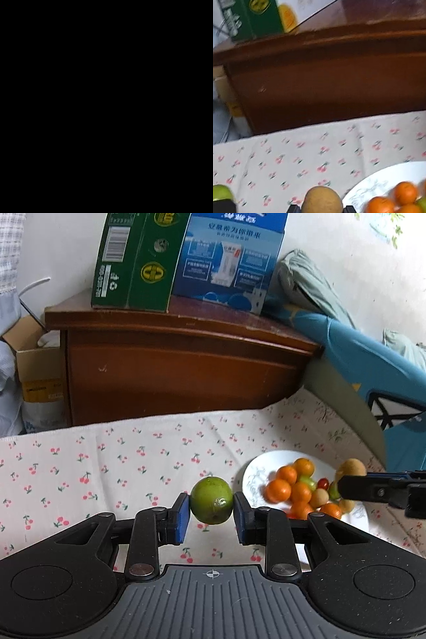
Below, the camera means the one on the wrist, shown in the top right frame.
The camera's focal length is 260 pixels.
the spot at pixel (343, 92) depth beyond the tan round fruit seen at (323, 207): 12.7 inches
the spot at pixel (313, 4) farther than the spot at pixel (298, 43) by: 3.4 inches
the spot at pixel (307, 157) distance from viewpoint: 15.6 inches
straight-line distance the spot at pixel (313, 4) to the tan round fruit seen at (323, 207): 17.6 inches
measured depth of the spot at pixel (265, 101): 20.0 inches
estimated 3D distance, the spot at pixel (298, 43) to the spot at pixel (288, 114): 6.3 inches
distance from the spot at pixel (343, 92) to the spot at pixel (265, 101): 6.2 inches
